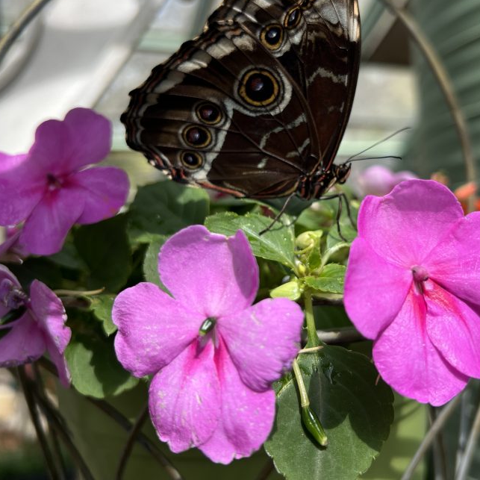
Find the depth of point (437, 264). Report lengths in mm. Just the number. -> 193
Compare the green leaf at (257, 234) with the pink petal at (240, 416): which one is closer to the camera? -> pink petal
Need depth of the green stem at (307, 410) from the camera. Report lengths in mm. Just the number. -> 189
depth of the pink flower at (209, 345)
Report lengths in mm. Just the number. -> 188
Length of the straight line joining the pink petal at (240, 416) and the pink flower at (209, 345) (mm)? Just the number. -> 18
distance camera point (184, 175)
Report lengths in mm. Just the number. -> 252
